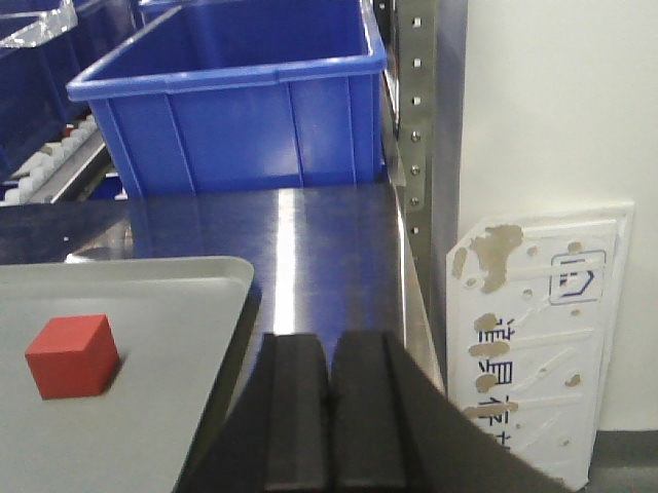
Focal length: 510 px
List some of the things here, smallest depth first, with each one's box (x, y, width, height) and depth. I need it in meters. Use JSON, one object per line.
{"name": "red cube", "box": [25, 314, 93, 85], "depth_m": 0.295}
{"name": "gray tray", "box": [0, 257, 253, 236], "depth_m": 0.372}
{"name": "blue plastic bin", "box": [68, 0, 318, 196], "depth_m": 0.566}
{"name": "blue plastic bin", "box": [0, 0, 135, 180], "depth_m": 0.821}
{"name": "white sign board", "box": [447, 205, 185, 285], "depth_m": 0.890}

